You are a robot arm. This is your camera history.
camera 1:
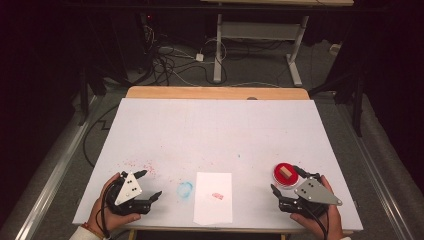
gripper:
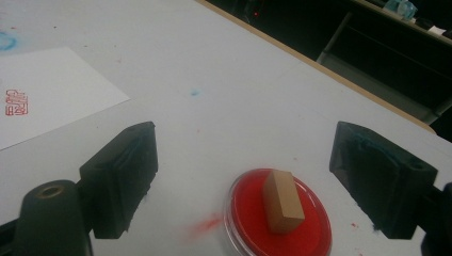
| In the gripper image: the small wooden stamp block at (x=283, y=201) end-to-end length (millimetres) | 39 |
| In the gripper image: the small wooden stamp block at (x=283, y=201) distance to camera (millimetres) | 142 |
